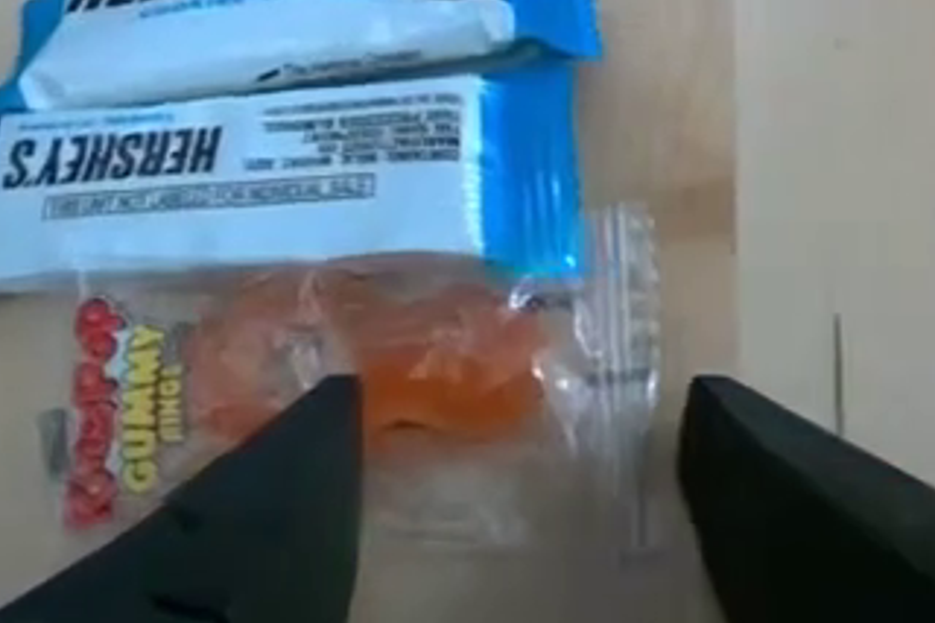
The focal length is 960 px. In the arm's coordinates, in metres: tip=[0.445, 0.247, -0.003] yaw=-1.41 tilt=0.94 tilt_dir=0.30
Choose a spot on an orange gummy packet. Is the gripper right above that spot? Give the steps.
Orange gummy packet: pixel (407, 384)
Spot straight below the gripper: (558, 440)
Gap right in the picture ≈ -0.017 m
Gap up in the picture ≈ 0.007 m
Picture right, in the arm's axes = (cos(yaw), sin(yaw)) = (cos(-1.41), sin(-1.41)) = (0.160, -0.987)
Picture up, in the arm's axes = (-sin(yaw), cos(yaw)) = (0.987, 0.160)
Move = gap right × picture right + gap up × picture up = -0.017 × (0.160, -0.987) + 0.007 × (0.987, 0.160) = (0.004, 0.018) m
Target = tip + move = (0.445, 0.247) + (0.004, 0.018) = (0.449, 0.265) m
Distance to move = √(0.004² + 0.018²) = 0.018 m
Lined up (within 0.02 m)? 0.018 < 0.02, so yes
